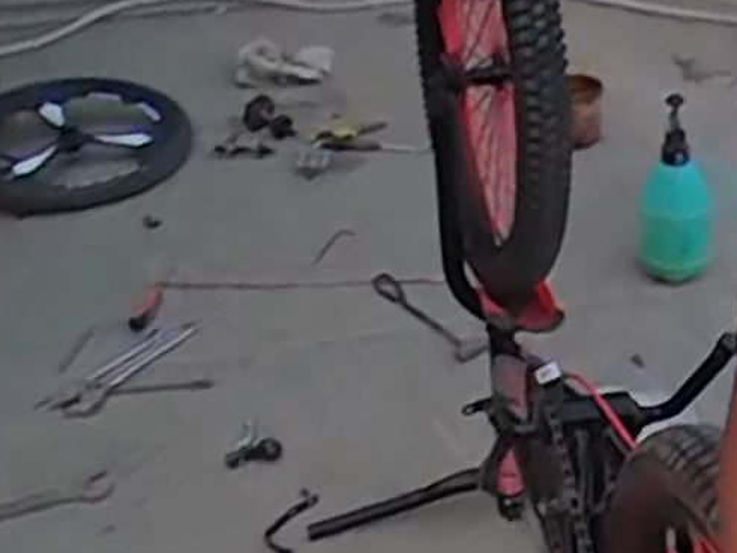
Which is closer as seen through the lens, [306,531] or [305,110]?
[306,531]

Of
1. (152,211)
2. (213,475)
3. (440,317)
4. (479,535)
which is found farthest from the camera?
(152,211)

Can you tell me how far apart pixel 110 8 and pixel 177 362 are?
3.860 ft

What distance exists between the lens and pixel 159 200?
210.8cm

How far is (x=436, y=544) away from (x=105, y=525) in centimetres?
46.1

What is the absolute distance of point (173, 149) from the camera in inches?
84.42

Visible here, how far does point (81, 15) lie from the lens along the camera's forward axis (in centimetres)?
266.6

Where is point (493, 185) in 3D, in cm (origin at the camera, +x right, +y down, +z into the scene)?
(13.8, -10.1, 124.2)

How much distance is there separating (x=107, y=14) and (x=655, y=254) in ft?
5.065

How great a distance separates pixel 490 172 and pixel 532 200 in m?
0.189

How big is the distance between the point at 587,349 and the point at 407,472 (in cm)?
35.1

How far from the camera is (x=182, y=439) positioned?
167.4 centimetres

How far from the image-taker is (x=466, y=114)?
1202mm

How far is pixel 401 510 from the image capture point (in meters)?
1.529

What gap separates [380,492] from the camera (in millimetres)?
1581

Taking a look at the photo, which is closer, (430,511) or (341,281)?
(430,511)

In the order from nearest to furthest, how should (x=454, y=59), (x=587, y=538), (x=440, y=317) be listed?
(x=587, y=538)
(x=454, y=59)
(x=440, y=317)

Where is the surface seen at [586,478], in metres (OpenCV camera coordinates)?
(0.165, 0.153, 0.848)

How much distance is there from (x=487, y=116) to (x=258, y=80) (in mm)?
1130

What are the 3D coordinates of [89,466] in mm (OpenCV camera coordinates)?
(-408, 278, 1660)

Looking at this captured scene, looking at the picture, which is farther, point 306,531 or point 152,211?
point 152,211

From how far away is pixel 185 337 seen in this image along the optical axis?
74.22 inches

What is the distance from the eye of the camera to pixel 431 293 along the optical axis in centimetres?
184.6
